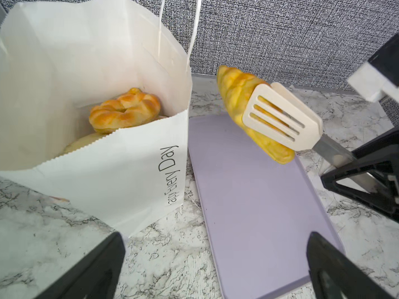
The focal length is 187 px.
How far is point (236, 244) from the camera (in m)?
0.362
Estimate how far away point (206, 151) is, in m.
0.450
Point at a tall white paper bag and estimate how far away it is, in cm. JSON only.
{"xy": [112, 167], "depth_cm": 16.2}
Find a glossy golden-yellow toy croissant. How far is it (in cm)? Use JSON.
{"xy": [236, 92], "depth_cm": 23.6}
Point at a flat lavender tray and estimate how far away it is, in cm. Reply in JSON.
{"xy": [256, 196], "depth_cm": 41.7}
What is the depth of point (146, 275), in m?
0.317
